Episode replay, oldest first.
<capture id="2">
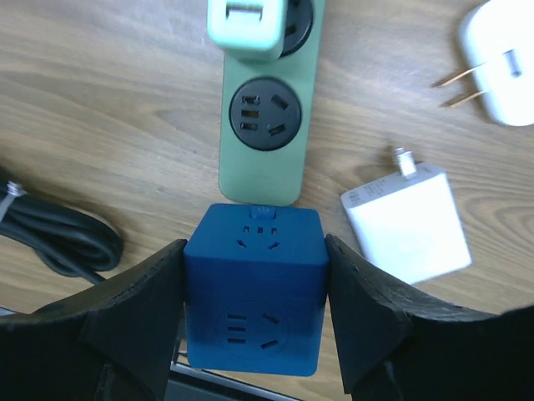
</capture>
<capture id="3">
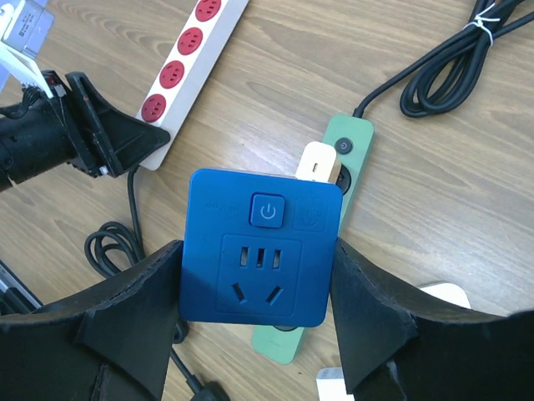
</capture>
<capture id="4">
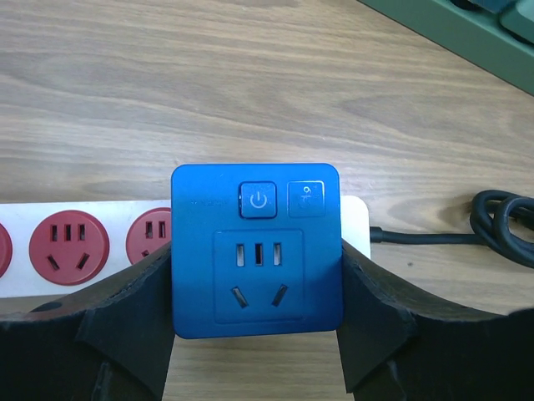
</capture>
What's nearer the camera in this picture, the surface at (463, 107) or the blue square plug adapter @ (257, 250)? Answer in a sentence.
For the surface at (463, 107) versus the blue square plug adapter @ (257, 250), closer to the camera is the blue square plug adapter @ (257, 250).
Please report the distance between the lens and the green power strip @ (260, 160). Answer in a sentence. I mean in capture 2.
The distance from the camera to the green power strip @ (260, 160) is 0.174 meters.
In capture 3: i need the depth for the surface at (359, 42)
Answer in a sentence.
The surface at (359, 42) is at a depth of 0.354 meters.
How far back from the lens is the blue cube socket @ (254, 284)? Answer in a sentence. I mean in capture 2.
The blue cube socket @ (254, 284) is at a depth of 0.128 meters.
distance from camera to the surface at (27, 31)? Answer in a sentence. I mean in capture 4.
Relative to the camera, the surface at (27, 31) sits at a depth of 0.183 meters.
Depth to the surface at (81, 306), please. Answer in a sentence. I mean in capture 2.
The camera is separated from the surface at (81, 306) by 0.076 meters.
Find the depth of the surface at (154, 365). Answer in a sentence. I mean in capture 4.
The surface at (154, 365) has a depth from the camera of 0.104 meters.
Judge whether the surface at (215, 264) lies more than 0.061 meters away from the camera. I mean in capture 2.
yes
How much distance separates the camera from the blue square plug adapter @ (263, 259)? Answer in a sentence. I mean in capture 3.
The distance from the camera to the blue square plug adapter @ (263, 259) is 0.128 meters.
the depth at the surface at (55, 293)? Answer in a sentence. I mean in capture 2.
The distance from the camera to the surface at (55, 293) is 0.248 meters.
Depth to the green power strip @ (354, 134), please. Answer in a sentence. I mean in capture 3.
The green power strip @ (354, 134) sits 0.315 meters from the camera.
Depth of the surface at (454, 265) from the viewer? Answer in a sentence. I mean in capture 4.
The range from the camera to the surface at (454, 265) is 0.211 meters.
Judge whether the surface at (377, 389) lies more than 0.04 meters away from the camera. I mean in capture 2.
yes
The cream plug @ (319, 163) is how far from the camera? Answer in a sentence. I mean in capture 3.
The camera is separated from the cream plug @ (319, 163) by 0.273 meters.
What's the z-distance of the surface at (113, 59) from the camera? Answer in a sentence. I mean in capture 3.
From the lens, the surface at (113, 59) is about 0.466 meters away.
